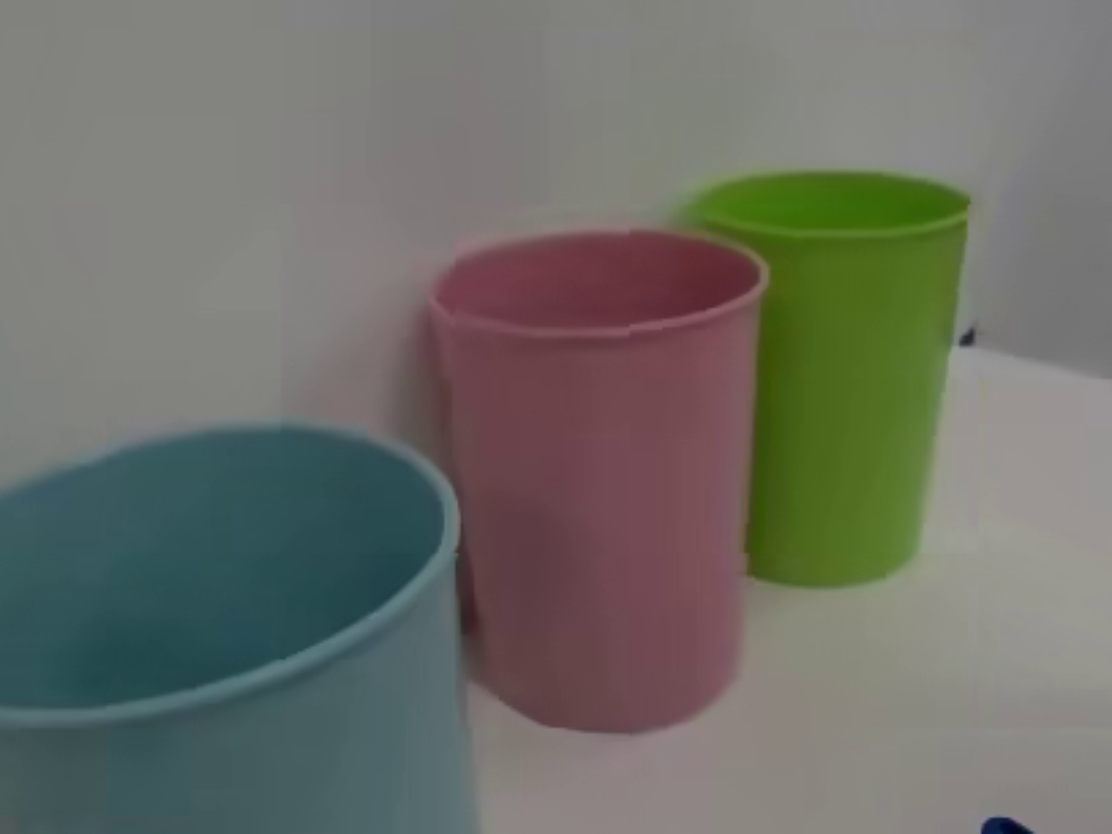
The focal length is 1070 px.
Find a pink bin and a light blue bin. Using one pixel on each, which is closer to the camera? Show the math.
Pink bin: at (600, 502), depth: about 49.7 cm
Light blue bin: at (235, 799), depth: about 26.6 cm
Comparison: 26.6 < 49.7
Closer: light blue bin
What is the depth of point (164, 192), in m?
0.438
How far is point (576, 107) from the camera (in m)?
0.582
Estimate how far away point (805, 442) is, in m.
0.625
